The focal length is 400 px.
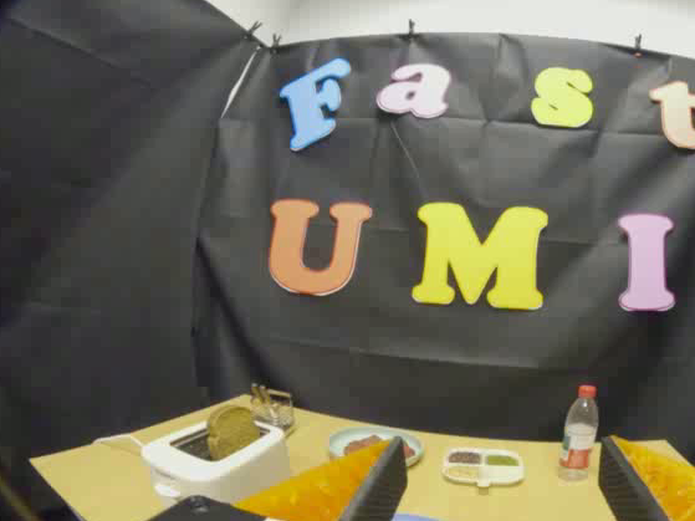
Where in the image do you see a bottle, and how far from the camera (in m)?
(579, 434), 0.576 m

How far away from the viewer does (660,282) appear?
824 millimetres

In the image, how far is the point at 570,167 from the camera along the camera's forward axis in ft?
3.215

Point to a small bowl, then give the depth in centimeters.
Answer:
[342, 440], 81.8 centimeters

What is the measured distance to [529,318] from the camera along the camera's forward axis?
964 mm

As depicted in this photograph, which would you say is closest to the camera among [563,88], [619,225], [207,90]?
[619,225]

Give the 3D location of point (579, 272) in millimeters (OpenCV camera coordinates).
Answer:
(608, 38, 929)

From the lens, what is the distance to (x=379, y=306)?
1.115 m

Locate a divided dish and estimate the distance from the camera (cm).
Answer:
(484, 466), 66.7 cm

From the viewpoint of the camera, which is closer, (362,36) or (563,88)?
(563,88)

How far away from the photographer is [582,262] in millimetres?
930

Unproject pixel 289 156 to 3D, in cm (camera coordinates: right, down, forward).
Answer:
(-22.5, -39.5, 133.5)

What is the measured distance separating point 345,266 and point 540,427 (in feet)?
2.478

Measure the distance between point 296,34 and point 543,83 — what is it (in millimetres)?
1118

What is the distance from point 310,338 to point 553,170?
35.36 inches

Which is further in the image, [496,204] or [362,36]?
[362,36]

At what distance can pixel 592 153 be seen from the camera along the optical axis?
95.9 cm

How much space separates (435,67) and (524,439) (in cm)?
135.1

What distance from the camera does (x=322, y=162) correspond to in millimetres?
1279

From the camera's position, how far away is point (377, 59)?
1.279 metres

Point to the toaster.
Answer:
[215,473]
